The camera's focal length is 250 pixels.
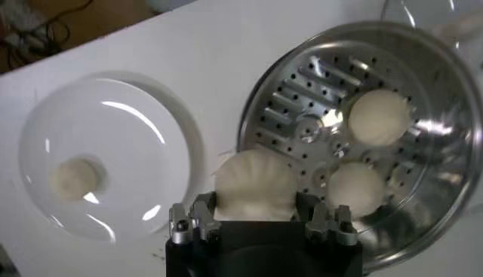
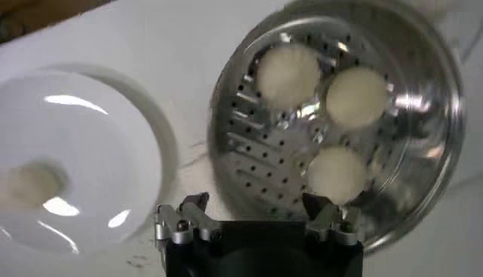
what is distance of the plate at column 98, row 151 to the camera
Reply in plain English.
The plate at column 98, row 151 sits 44.0 cm from the camera.
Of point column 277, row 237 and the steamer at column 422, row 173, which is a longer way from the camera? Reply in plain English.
Out of point column 277, row 237 and the steamer at column 422, row 173, the one further from the camera is the steamer at column 422, row 173.
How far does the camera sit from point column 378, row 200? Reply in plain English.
From the lens, point column 378, row 200 is about 33.9 cm away.
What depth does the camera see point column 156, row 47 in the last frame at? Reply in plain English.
Point column 156, row 47 in the last frame appears at a camera distance of 42.7 cm.
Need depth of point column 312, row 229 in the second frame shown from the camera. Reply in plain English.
Measured from the camera, point column 312, row 229 in the second frame shown is 15.6 cm away.
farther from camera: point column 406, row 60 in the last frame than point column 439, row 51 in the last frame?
yes
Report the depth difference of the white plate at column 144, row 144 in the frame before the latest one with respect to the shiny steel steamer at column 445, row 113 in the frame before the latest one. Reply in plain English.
From the camera, the white plate at column 144, row 144 in the frame before the latest one is more distant than the shiny steel steamer at column 445, row 113 in the frame before the latest one by 15.0 cm.
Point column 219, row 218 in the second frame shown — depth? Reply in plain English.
Point column 219, row 218 in the second frame shown has a depth from the camera of 49.6 cm.
